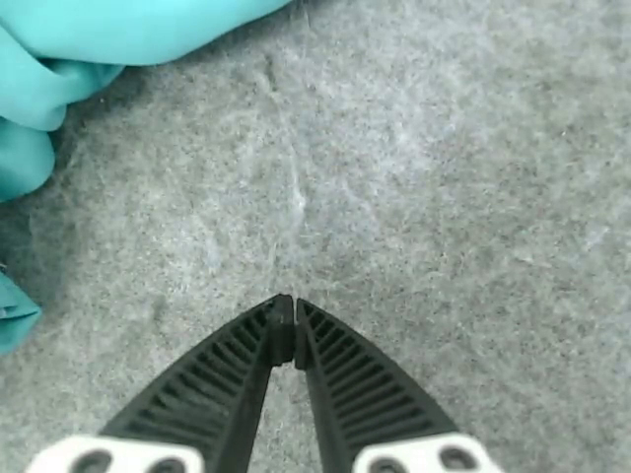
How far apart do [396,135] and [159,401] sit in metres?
0.102

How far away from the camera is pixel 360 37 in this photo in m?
0.146

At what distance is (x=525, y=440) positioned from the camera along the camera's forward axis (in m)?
0.132

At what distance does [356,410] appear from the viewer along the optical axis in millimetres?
85

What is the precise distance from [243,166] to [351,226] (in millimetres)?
40

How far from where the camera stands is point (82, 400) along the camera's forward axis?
13.7 centimetres

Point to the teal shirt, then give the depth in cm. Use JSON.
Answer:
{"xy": [119, 30], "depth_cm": 11.7}

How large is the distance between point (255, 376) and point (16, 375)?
0.300ft

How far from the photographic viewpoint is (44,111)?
0.121 m

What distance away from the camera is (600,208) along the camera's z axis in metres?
0.138

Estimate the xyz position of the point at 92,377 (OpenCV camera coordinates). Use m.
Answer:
(-0.072, 0.044, 0.138)

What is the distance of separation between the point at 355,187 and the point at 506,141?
5.0 cm

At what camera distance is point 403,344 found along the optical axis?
13.6cm

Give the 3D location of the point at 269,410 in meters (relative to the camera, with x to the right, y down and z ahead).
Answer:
(-0.017, 0.053, 0.135)

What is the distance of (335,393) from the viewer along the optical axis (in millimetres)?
91
